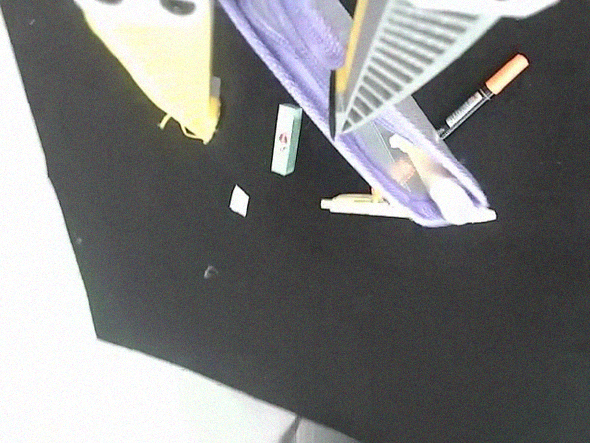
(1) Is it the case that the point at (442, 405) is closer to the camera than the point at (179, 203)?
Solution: Yep.
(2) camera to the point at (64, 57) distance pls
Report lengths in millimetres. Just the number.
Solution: 529
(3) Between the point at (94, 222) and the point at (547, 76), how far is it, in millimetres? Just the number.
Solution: 570
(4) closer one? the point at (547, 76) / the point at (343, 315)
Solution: point at (547, 76)
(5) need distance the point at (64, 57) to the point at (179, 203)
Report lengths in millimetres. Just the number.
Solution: 245
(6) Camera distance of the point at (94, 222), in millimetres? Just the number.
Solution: 601
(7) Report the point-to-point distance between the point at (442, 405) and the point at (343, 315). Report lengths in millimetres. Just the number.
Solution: 121
